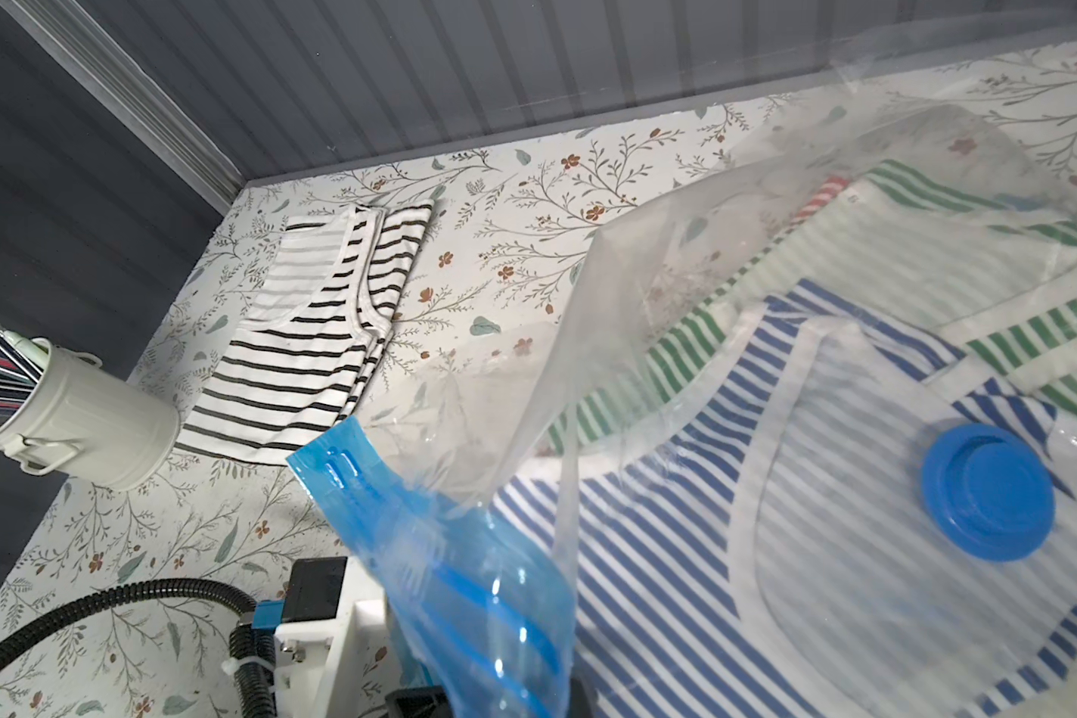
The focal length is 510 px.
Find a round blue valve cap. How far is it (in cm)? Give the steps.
Position in the image: (986, 479)
Edges: (946, 535), (1032, 449)
Size in pixels = sqrt((1032 - 946)**2 + (535 - 449)**2) = 122 px
Real size ~ 5.0 cm
Depth = focal length * real size / size in pixels = 510 * 5.0 / 122 = 20.9 cm
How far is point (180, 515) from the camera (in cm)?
45.4
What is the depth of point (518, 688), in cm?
8.7
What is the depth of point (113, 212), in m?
0.62
